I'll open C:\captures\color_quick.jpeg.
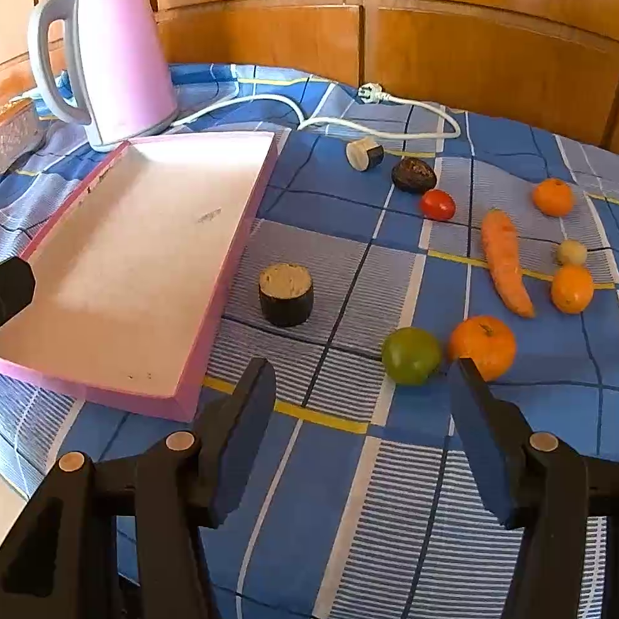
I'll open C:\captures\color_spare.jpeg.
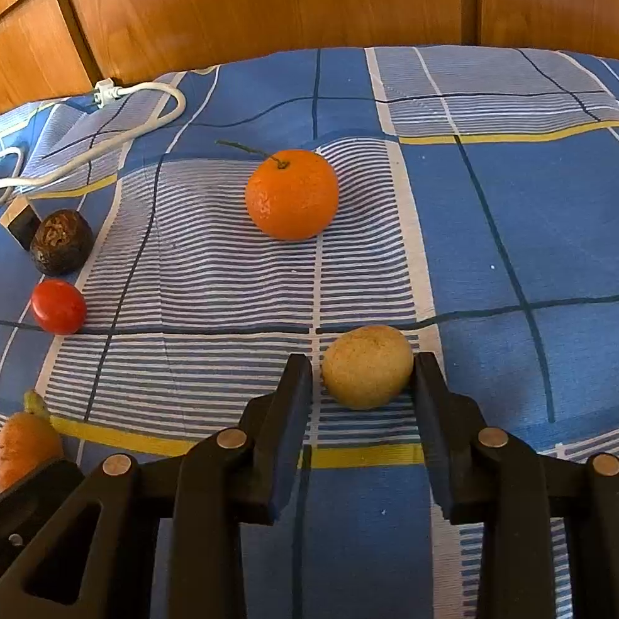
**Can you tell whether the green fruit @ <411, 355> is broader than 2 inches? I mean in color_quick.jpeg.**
No

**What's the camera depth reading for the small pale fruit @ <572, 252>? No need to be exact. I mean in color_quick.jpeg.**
Approximately 11 inches

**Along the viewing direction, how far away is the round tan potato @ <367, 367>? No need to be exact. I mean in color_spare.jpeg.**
Approximately 4 inches

